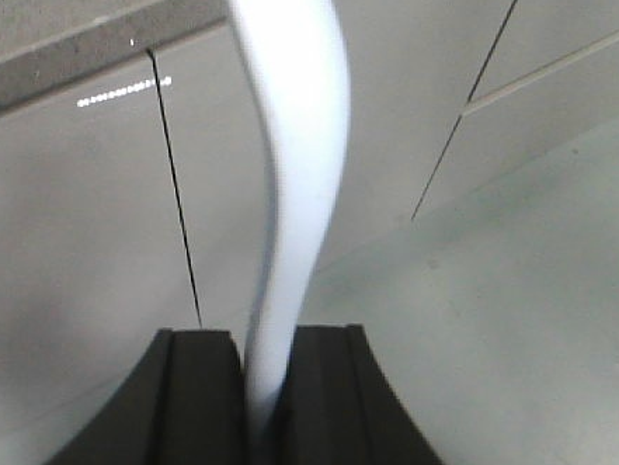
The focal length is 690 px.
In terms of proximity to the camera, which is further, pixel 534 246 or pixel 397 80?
pixel 534 246

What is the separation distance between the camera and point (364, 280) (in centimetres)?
128.5

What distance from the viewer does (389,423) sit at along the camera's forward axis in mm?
89

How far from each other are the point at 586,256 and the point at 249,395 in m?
1.354

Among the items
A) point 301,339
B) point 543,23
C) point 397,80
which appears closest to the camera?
point 301,339

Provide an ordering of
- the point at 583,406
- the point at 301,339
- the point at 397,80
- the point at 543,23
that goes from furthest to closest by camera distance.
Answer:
1. the point at 583,406
2. the point at 543,23
3. the point at 397,80
4. the point at 301,339

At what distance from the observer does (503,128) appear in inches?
42.50

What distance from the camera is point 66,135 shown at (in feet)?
1.745

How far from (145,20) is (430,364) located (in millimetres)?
901

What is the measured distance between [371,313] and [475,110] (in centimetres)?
44.5

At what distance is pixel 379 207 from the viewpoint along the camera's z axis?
3.558ft

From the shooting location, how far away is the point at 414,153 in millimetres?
974

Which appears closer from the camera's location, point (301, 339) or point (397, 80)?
point (301, 339)

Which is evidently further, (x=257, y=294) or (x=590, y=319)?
(x=590, y=319)

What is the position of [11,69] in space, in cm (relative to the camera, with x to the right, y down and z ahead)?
(-19.4, -10.6, 43.8)

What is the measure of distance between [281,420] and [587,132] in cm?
152.7

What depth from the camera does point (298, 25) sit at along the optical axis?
92mm

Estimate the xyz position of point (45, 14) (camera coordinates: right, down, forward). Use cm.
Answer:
(-17.5, -14.4, 44.5)

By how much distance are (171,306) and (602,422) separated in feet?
2.446

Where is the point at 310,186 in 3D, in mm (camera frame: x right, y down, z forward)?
(0, -6, 95)

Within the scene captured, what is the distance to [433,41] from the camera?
0.738 m

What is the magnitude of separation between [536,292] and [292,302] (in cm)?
128.1

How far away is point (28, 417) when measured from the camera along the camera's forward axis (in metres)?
1.002
